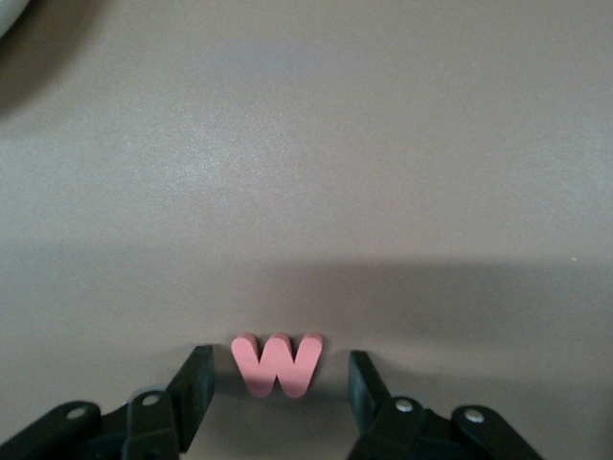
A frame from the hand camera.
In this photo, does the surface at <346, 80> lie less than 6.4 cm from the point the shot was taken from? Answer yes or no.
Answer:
no
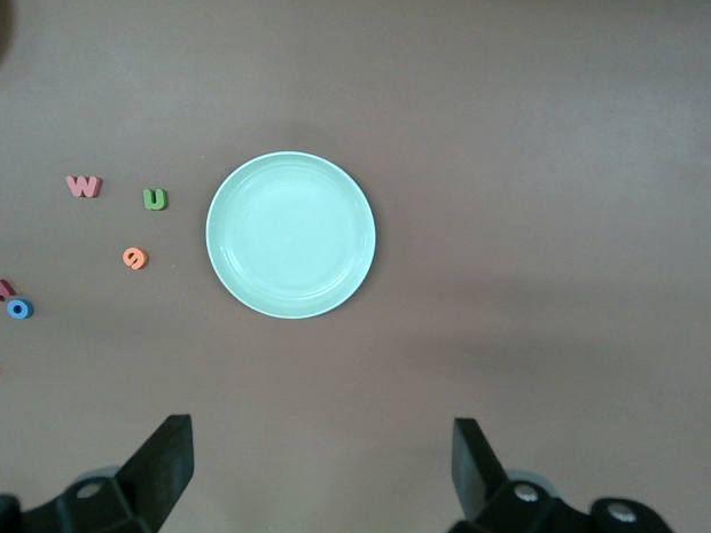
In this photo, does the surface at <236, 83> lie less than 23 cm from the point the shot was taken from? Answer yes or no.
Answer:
no
